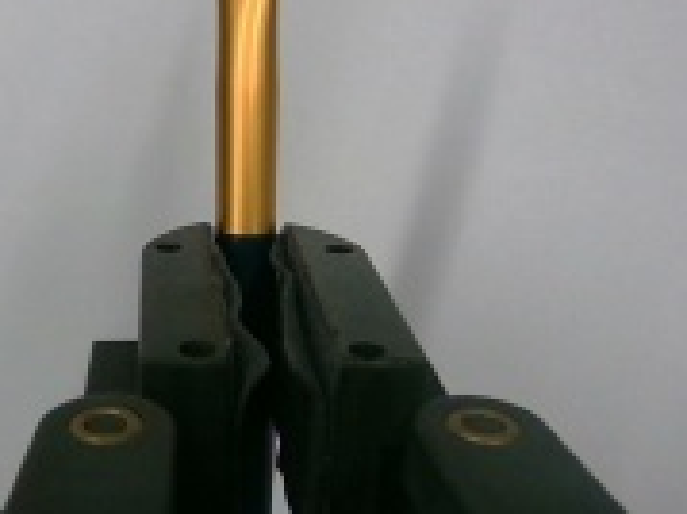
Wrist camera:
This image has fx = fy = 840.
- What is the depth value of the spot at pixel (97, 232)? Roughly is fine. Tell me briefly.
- Relative to the camera, the spot at pixel (97, 232) sits at a depth of 15 cm.
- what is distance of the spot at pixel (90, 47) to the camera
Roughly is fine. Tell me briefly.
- The distance between the lens and the spot at pixel (90, 47) is 16 cm.
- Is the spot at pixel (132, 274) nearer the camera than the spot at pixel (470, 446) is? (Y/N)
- N
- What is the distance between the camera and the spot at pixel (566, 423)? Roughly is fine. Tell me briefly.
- From the lens, the spot at pixel (566, 423) is about 15 cm away.
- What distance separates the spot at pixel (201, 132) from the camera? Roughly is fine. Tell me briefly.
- The spot at pixel (201, 132) is at a depth of 16 cm.
